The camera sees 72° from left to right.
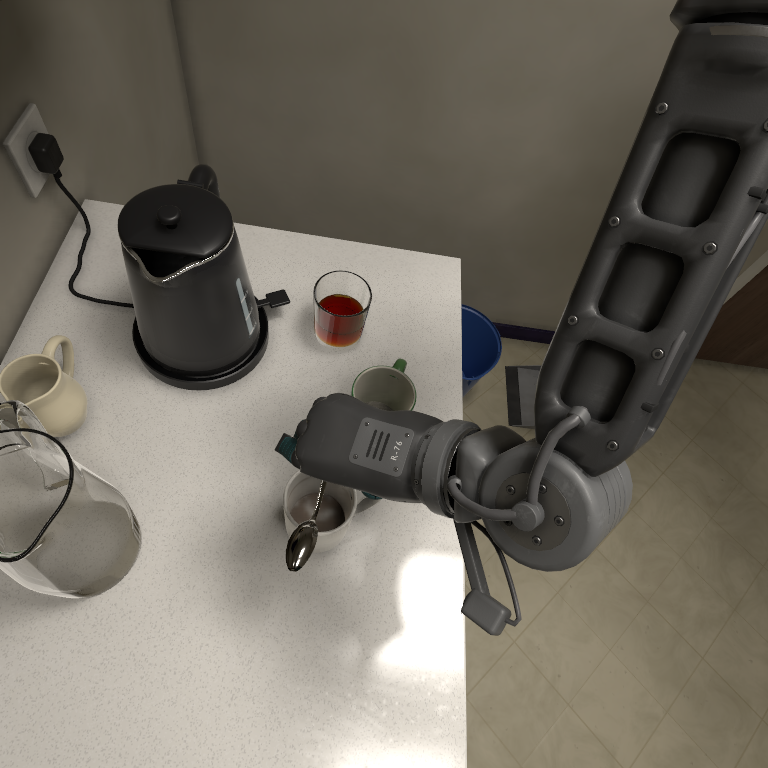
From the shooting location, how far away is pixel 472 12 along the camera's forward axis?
1078 mm

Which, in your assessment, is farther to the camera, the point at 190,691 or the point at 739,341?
the point at 739,341

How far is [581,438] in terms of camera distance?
0.897 feet

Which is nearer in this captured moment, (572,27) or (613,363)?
(613,363)

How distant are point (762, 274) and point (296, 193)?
1465 mm

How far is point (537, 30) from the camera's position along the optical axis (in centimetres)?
109.9

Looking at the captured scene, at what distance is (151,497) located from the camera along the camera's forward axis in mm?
638

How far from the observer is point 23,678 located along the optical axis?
533 millimetres

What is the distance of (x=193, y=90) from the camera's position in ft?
4.13

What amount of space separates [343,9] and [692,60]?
1091 mm

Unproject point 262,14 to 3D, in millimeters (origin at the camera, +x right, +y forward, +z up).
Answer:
(-253, 1106, 770)

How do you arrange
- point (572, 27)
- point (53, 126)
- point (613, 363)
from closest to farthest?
point (613, 363), point (53, 126), point (572, 27)

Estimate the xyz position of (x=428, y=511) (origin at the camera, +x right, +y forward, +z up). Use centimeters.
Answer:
(5.7, 68.2, -16.4)

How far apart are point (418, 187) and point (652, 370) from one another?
131.9 centimetres

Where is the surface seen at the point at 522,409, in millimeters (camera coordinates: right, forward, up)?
(484, 1856, -89)

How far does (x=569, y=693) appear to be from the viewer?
143.5 centimetres

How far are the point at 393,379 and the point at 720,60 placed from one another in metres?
0.50

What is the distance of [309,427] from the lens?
1.264 ft

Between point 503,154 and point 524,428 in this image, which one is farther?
point 524,428

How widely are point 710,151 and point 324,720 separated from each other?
1.940 ft

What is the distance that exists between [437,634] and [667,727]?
49.30 inches

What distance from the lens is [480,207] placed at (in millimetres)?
1501

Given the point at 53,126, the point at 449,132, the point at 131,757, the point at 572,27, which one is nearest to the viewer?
the point at 131,757
